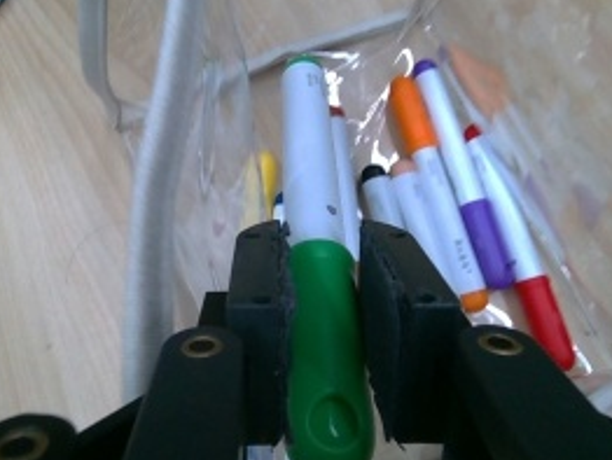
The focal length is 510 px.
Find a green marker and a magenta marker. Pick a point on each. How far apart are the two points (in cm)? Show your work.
Green marker: at (330, 416), depth ≈ 8.6 cm
Magenta marker: at (470, 197), depth ≈ 26.7 cm
Offset in the image plane ≈ 10.4 cm
Depth offset = 26.7 - 8.6 = 18.1 cm
Distance = √(offset in the image plane² + depth offset²) = √(10.4² + 18.1²) = 20.9 cm
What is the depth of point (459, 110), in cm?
29.5
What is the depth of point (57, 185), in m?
0.281
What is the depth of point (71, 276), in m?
0.267
